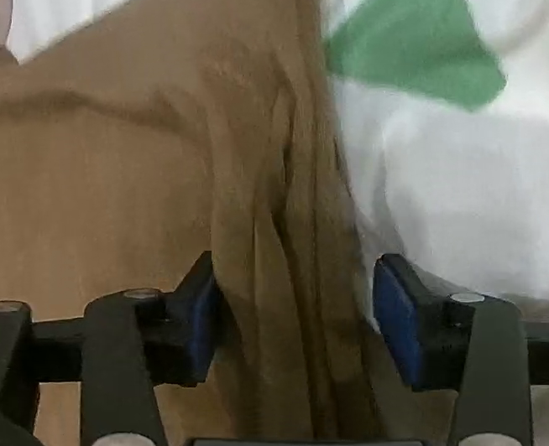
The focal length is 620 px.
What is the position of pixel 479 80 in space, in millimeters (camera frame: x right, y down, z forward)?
(49, -34, 142)

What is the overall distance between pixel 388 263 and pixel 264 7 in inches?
2.90

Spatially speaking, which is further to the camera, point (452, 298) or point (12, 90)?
point (12, 90)

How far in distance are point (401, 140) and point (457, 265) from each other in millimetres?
34

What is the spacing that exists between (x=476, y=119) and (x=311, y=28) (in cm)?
4.7

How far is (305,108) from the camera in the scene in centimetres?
13.6

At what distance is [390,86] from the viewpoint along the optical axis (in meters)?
0.154

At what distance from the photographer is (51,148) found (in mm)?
200

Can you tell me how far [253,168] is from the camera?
0.134 metres

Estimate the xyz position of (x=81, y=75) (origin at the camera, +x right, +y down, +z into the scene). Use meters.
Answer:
(-0.062, -0.045, 0.189)

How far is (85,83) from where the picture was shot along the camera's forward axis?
0.186 meters

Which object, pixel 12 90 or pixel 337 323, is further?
pixel 12 90

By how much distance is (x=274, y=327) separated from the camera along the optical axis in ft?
0.409

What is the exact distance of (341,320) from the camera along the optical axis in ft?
0.420

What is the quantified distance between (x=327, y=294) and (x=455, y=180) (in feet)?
0.139

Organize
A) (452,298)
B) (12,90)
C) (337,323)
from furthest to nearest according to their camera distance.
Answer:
1. (12,90)
2. (337,323)
3. (452,298)

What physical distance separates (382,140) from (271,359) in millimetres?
63

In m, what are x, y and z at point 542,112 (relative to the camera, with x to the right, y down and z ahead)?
(0.061, -0.024, 0.132)

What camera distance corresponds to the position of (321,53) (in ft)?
0.494

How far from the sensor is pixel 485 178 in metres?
0.138

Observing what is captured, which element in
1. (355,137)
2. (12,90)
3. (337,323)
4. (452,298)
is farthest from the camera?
(12,90)
